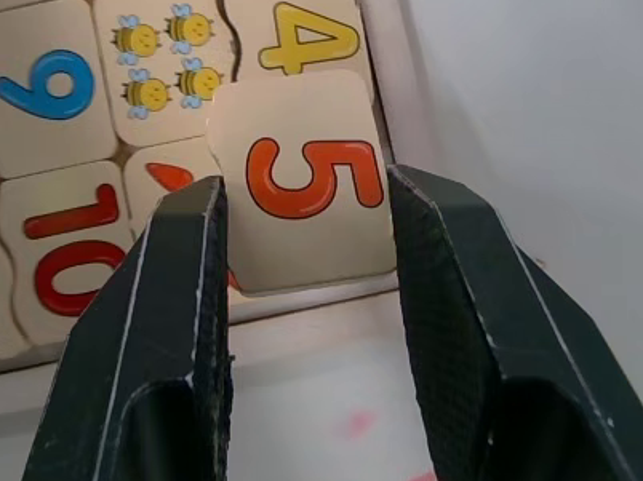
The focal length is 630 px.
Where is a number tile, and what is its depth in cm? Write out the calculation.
Pixel: (295, 139)
Endpoints: (283, 79), (319, 284)
Apparent size = sqrt((319 - 283)^2 + (284 - 79)^2) = 208 px
True size: about 3.4 cm
Depth = focal length * true size / apparent size = 630 * 3.4 / 208 = 10.3 cm
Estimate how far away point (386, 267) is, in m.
0.098
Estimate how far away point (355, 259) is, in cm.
9.8
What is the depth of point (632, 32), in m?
0.138
